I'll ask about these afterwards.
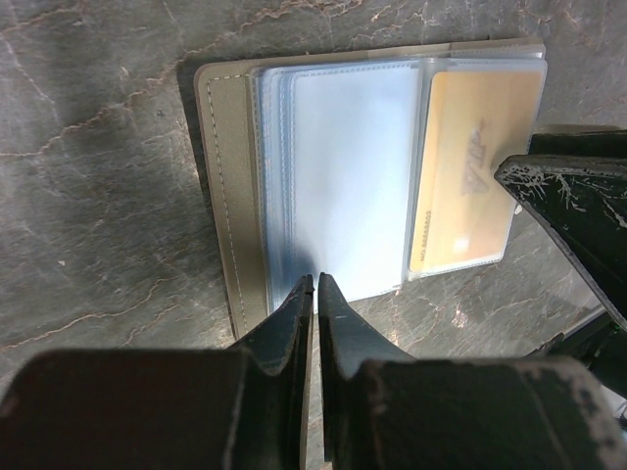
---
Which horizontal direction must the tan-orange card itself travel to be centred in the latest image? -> left
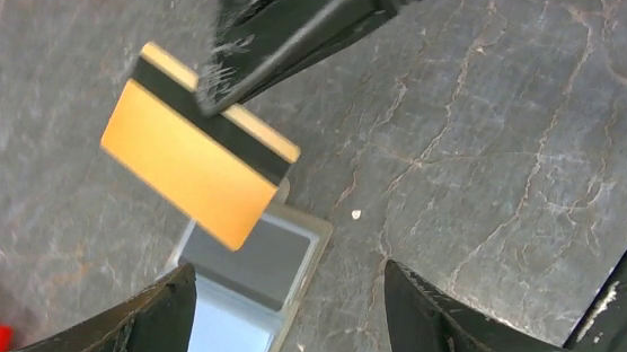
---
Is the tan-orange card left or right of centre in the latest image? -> left
